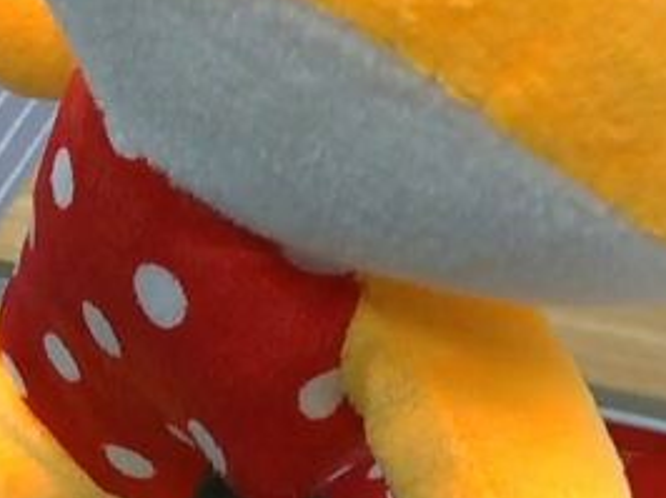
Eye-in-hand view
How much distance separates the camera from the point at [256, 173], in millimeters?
About 88 millimeters
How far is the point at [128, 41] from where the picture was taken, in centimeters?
About 8.5 centimeters
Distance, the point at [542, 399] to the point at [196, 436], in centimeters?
About 4.4 centimeters
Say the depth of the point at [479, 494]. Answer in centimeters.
About 9.1 centimeters
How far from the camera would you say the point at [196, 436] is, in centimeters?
About 11.9 centimeters
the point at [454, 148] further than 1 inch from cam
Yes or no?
Yes
